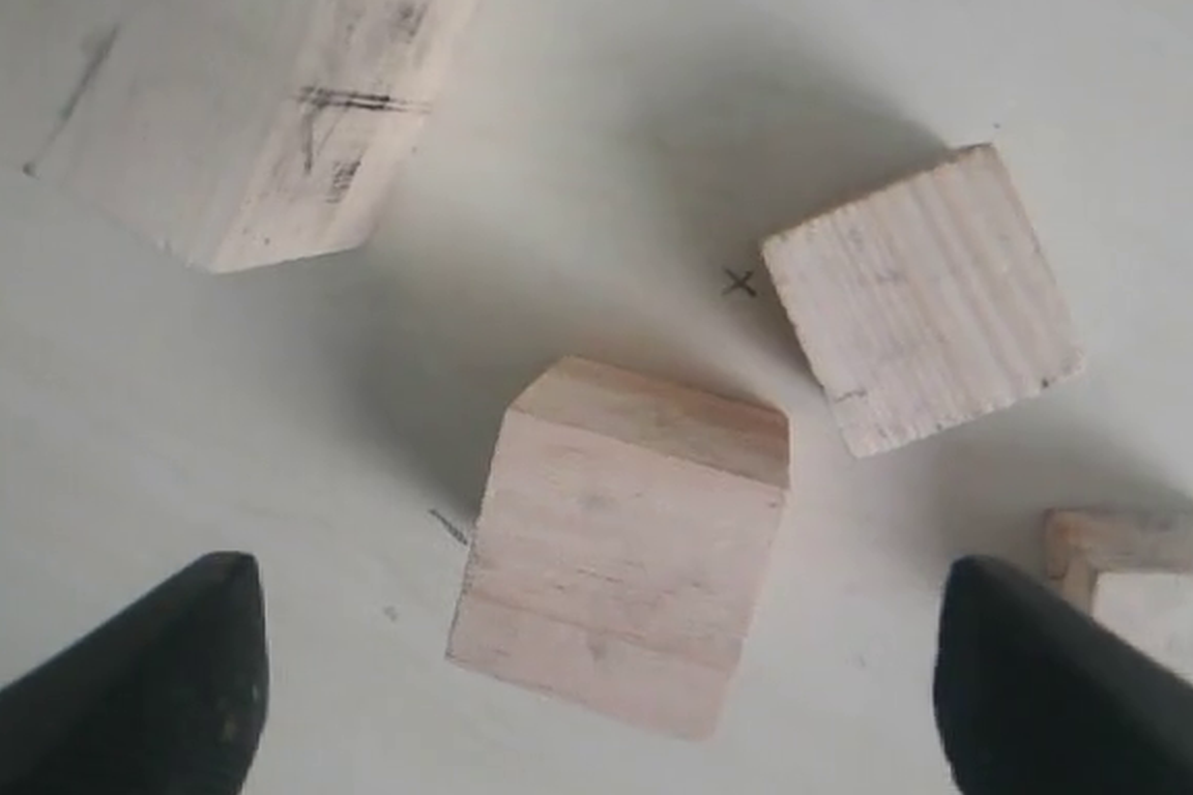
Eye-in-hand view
If you scatter-plot the objects' pixel coordinates on matplotlib's default y-up axes without inverting them, which of the second-largest cube seen at (626,541) or the largest cube seen at (249,73) is plotted higher?
=> The second-largest cube
A graduated filter darkens the photo progressively toward its bottom edge. Which of the largest cube seen at (249,73) or the second-largest cube seen at (626,541) gets darkened more?
=> The second-largest cube
Suppose the largest cube seen at (249,73) stays put and the smallest cube seen at (1162,603) gets nudged away from it. Seen from the camera, does the smallest cube seen at (1162,603) slide left or right?
=> Right
The largest cube seen at (249,73) lands on which side, right or left, if the image is flipped top-to-bottom?
=> Left
